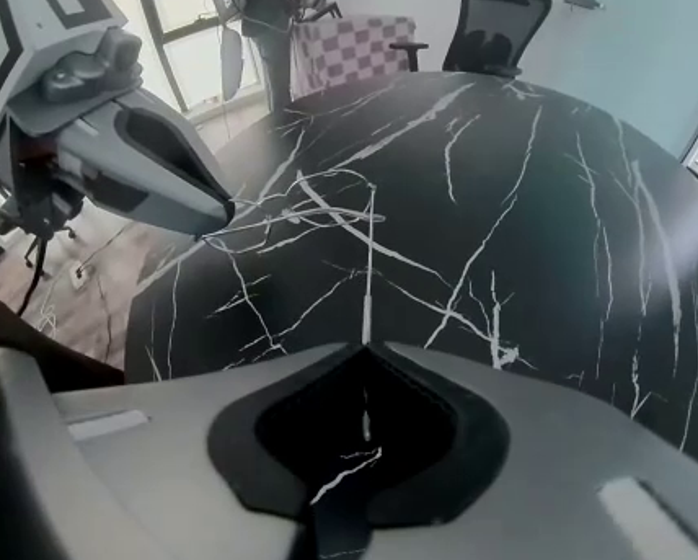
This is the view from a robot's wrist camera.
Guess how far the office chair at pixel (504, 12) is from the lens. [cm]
Approx. 59.8 cm.
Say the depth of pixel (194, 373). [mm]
Approx. 154 mm.
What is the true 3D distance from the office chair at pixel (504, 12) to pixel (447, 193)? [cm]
Approx. 145.9 cm.
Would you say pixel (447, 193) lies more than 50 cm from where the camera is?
No.
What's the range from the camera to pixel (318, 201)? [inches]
Approx. 8.6 in.
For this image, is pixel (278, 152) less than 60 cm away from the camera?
Yes.
